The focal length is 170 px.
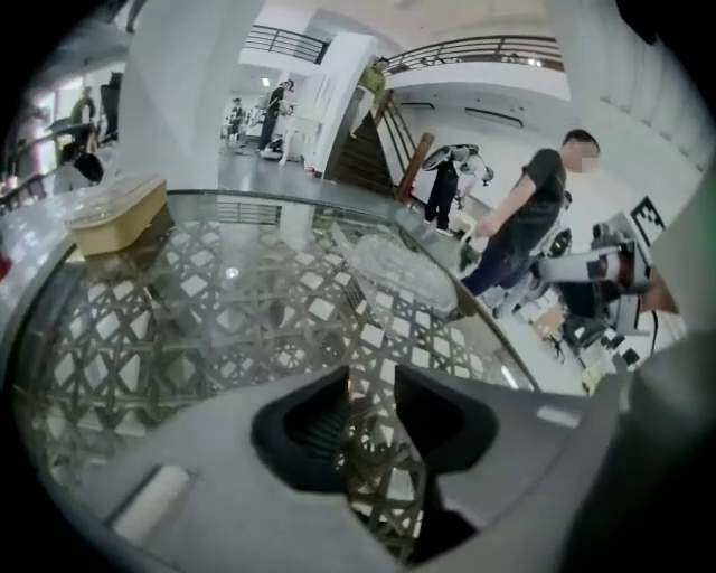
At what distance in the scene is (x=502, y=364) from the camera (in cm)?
21.4

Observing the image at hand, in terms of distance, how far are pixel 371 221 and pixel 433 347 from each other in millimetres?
322

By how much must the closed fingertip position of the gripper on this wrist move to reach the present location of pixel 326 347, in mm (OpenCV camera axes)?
(-43, 1, 33)

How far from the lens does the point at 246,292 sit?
0.145 meters

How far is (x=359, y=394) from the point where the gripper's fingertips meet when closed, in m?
0.040

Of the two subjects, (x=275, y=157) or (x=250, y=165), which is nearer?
(x=250, y=165)

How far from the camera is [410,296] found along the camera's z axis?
0.250 m

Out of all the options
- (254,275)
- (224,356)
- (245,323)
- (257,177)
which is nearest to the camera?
(224,356)

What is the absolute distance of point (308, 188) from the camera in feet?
5.078

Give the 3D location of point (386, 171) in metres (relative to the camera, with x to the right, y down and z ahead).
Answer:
(0.400, -2.191, 2.871)

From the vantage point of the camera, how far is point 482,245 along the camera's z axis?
8.352ft

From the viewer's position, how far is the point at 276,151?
6.749 ft

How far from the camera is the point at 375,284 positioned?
235 millimetres

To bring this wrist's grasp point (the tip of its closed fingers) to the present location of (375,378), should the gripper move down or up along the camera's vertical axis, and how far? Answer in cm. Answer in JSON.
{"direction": "down", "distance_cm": 2.9}

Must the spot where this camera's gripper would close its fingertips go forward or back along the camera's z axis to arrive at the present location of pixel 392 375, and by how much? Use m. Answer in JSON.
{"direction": "forward", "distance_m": 0.038}

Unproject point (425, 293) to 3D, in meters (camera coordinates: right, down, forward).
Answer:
(0.098, 0.012, 0.267)

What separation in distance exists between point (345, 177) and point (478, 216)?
2268mm

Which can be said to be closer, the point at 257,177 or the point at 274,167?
the point at 257,177

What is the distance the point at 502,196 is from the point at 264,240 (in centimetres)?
371.1

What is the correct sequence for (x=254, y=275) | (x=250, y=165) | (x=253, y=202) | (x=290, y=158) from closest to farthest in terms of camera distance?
(x=254, y=275)
(x=253, y=202)
(x=250, y=165)
(x=290, y=158)

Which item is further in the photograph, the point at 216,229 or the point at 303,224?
the point at 303,224

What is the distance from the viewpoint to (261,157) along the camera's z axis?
2.021 m

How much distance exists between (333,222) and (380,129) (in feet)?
15.154

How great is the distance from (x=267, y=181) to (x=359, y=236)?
1629mm

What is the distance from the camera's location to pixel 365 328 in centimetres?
17.6

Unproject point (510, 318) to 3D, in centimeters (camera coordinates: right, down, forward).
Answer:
(213.5, 47.6, 202.6)

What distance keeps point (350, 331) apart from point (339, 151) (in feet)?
8.198
